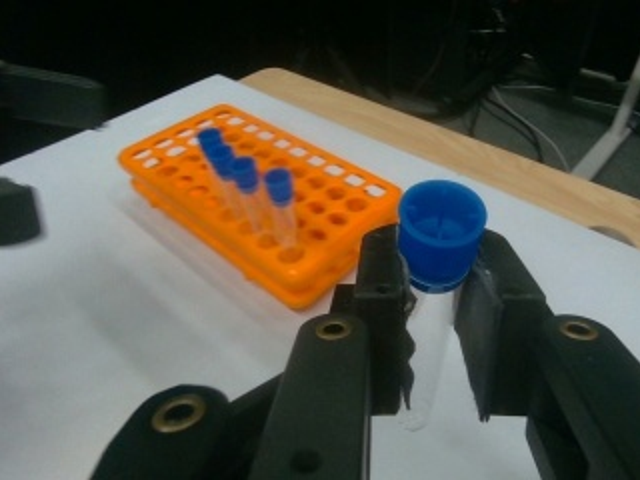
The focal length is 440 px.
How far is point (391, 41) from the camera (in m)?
1.525
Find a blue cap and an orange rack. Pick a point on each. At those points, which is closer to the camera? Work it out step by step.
Blue cap: at (443, 209), depth ≈ 7.5 cm
Orange rack: at (345, 199), depth ≈ 34.0 cm
Comparison: 7.5 < 34.0
Closer to the camera: blue cap
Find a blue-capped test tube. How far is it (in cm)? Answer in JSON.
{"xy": [277, 177], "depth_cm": 24.7}
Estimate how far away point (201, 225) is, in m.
0.342
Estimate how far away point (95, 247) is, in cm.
37.2
